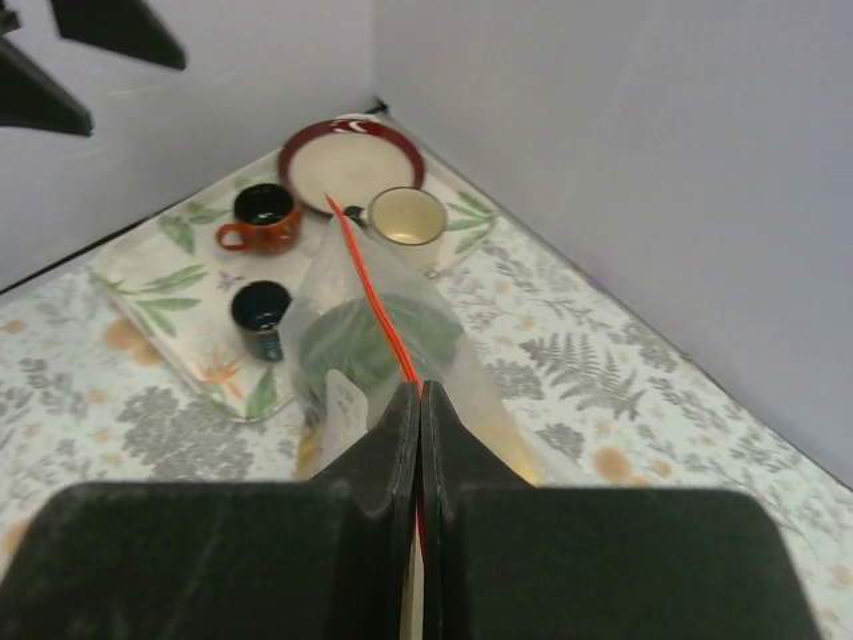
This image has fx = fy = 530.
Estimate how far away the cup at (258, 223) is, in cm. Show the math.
Physical span ≈ 8.1 cm
Edges: (257, 251), (261, 184)
Span in the image = √((261 - 257)² + (251 - 184)²) = 67 px
Distance from the camera = focal length · physical span / span in the image = 530 · 8.1 / 67 = 64.1 cm
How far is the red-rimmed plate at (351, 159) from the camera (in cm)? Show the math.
Physical span ≈ 19.8 cm
Edges: (279, 177), (416, 149)
Span in the image = √((416 - 279)² + (177 - 149)²) = 140 px
Distance from the camera = focal length · physical span / span in the image = 530 · 19.8 / 140 = 75.0 cm
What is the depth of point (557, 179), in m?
0.668
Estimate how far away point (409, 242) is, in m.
0.637
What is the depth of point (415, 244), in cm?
57.9
